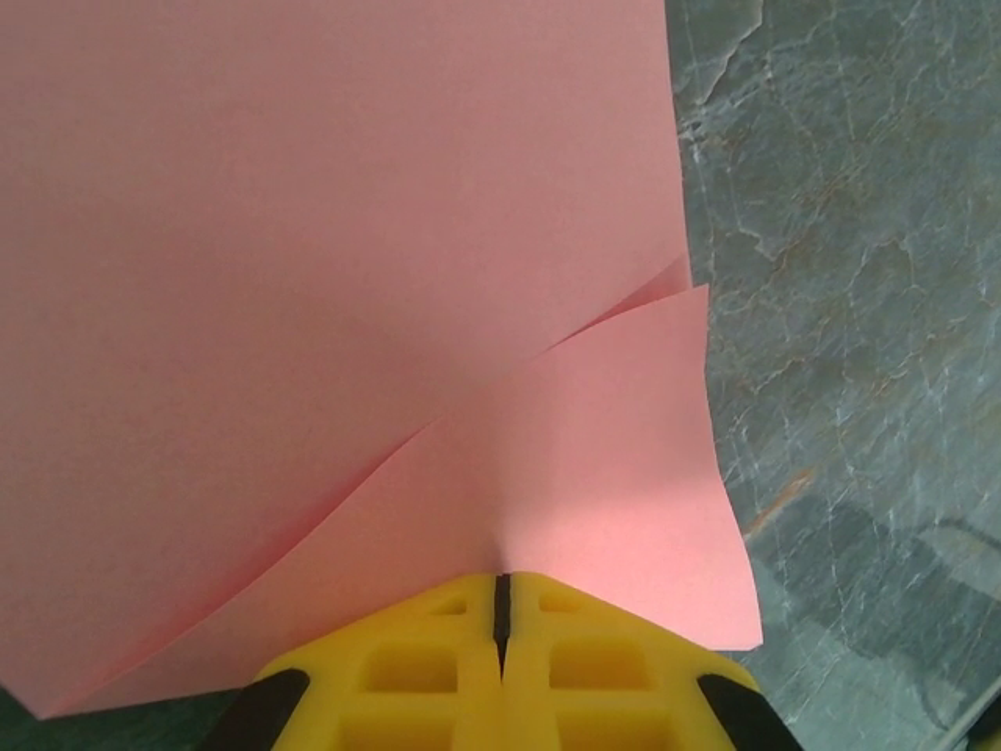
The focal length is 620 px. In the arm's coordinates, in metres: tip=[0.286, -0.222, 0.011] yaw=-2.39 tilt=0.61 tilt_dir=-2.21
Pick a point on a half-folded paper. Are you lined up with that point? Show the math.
Half-folded paper: pixel (313, 233)
Spot straight below the gripper: (496, 600)
Error right in the picture ≈ -0.021 m
Error up in the picture ≈ 0.057 m
Picture right, in the arm's axes = (cos(yaw), sin(yaw)) = (cos(-2.39), sin(-2.39)) = (-0.731, -0.683)
Picture up, in the arm's axes = (-sin(yaw), cos(yaw)) = (0.683, -0.731)
Move = error right × picture right + error up × picture up = -0.021 × (-0.731, -0.683) + 0.057 × (0.683, -0.731) = (0.054, -0.027) m
New position = tip + move = (0.286, -0.222) + (0.054, -0.027) = (0.340, -0.249) m
Length of the move = √(0.054² + (-0.027)²) = 0.060 m
Lined up (within 0.02 m)? 0.060 ≥ 0.02, so no
